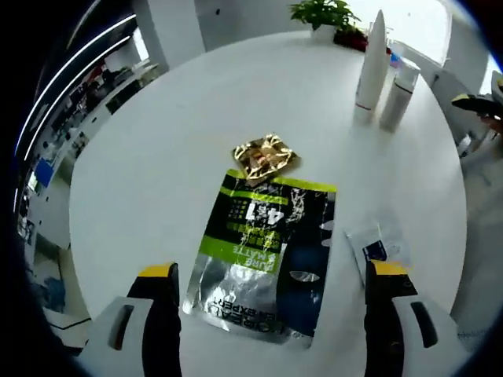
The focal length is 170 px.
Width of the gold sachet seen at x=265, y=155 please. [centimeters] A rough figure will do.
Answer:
6
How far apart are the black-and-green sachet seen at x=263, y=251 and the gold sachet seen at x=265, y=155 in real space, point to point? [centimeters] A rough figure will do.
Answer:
11
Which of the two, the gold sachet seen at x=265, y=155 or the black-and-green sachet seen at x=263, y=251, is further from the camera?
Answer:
gold sachet
